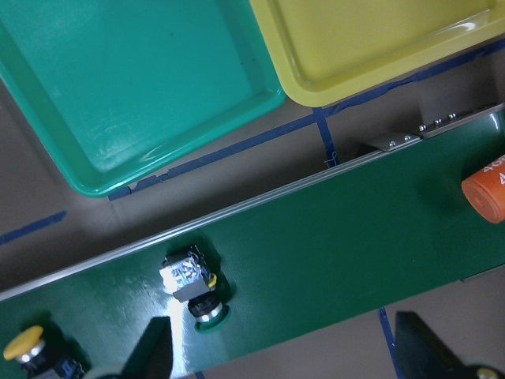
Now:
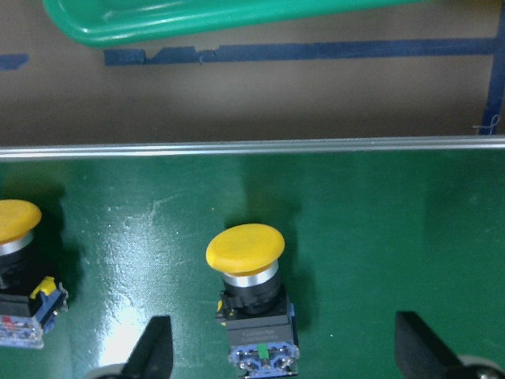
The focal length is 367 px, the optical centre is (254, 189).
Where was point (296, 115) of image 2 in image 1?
[224, 190]
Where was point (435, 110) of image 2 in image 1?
[299, 160]
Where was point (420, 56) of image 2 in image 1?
[277, 137]
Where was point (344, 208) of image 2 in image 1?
[256, 236]
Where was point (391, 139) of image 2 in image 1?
[268, 192]
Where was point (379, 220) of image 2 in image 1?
[277, 235]
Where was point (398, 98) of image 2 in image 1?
[276, 161]
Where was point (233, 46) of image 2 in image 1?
[176, 167]
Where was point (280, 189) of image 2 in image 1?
[220, 238]
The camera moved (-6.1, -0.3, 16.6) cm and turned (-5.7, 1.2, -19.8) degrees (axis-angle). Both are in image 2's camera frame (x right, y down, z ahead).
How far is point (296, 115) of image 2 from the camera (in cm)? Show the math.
In image 1: (224, 190)
Lens distortion: small
With the camera's turn undone = (224, 190) rotated by (5.7, -1.2, 19.8) degrees = (224, 142)
Shift in x = 224 − 296 = -72 px
Pixels from centre = 224 − 254 = -30 px
Depth = (focal length × move right − pixels from centre × move ahead) ÷ shift = (367 × (-6.1) − (-30) × 16.6) ÷ (-72) = (-2238.7 − (-498)) ÷ (-72) = -1740.7 ÷ (-72) = 24.2 cm
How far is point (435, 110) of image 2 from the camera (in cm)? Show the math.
In image 1: (299, 160)
Lens distortion: small
With the camera's turn undone = (299, 160) rotated by (5.7, -1.2, 19.8) degrees = (305, 140)
Shift in x = 305 − 435 = -130 px
Pixels from centre = 305 − 254 = 51 px
Depth = (focal length × move right − pixels from centre × move ahead) ÷ shift = (367 × (-6.1) − 51 × 16.6) ÷ (-130) = (-2238.7 − 846.6) ÷ (-130) = -3085.3 ÷ (-130) = 23.7 cm
